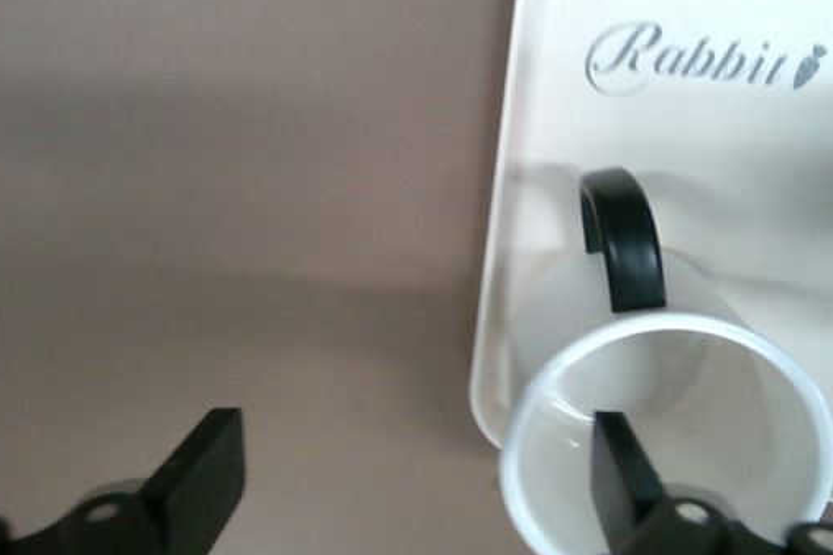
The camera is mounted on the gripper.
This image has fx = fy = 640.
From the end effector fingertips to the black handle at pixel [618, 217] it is 8 cm.
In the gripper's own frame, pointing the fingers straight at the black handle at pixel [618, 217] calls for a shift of 6 cm to the right and 6 cm up.
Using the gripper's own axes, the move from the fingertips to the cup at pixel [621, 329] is 6 cm to the right, 3 cm up and 1 cm forward.
